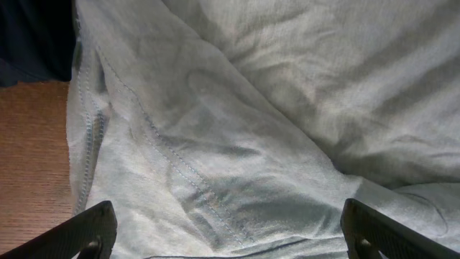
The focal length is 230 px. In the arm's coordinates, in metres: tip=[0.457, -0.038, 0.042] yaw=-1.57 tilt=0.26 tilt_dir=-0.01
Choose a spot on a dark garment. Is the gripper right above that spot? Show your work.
Dark garment: at (37, 35)
Where the gripper would land: (228, 174)
Error right in the image ~ -0.083 m
Error up in the image ~ 0.072 m
Image right, in the arm's axes = (cos(yaw), sin(yaw)) = (cos(-1.57), sin(-1.57)) = (0.001, -1.000)
Image up, in the arm's axes = (-sin(yaw), cos(yaw)) = (1.000, 0.001)
Move = error right * image right + error up * image up = -0.083 * (0.001, -1.000) + 0.072 * (1.000, 0.001) = (0.072, 0.083) m
Goal = tip + move = (0.457, -0.038) + (0.072, 0.083) = (0.529, 0.045) m
Distance to move = sqrt(0.072**2 + 0.083**2) = 0.110 m
Lined up (within 0.02 m)? 0.110 >= 0.02, so no
